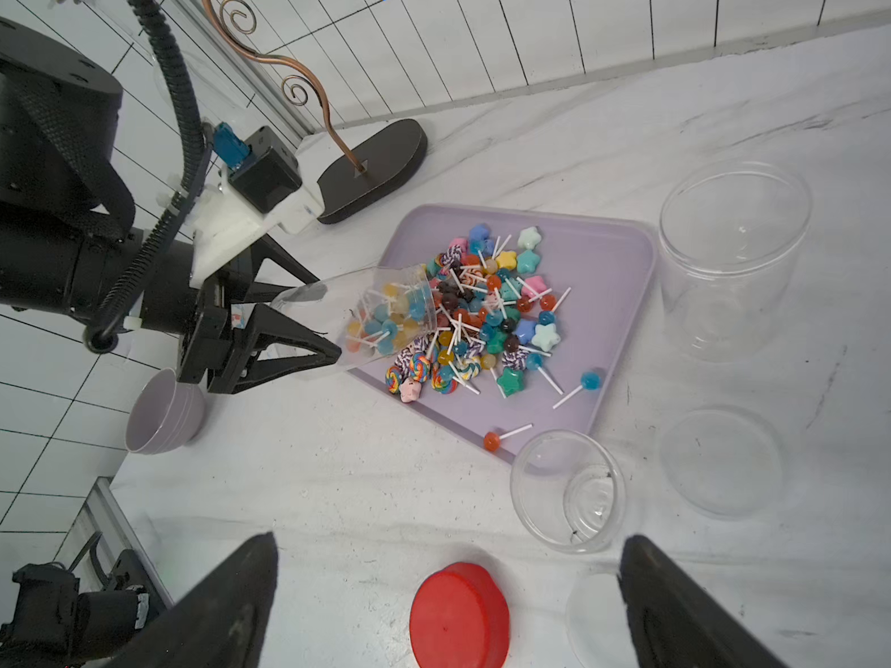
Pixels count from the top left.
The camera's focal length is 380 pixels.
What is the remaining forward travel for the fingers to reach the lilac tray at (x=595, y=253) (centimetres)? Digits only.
28.7

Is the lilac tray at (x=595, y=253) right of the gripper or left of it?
right

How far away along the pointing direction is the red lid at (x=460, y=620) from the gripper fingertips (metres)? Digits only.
0.092

